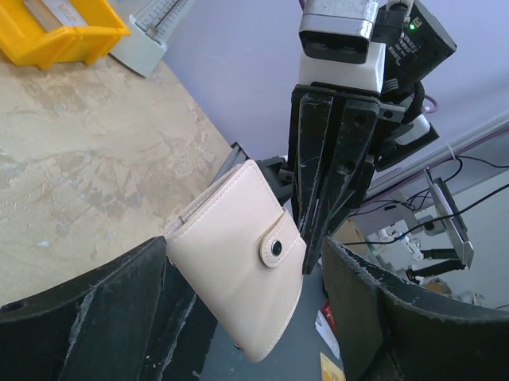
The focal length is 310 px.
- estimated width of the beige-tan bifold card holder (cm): 7.4
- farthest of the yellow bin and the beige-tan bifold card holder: yellow bin
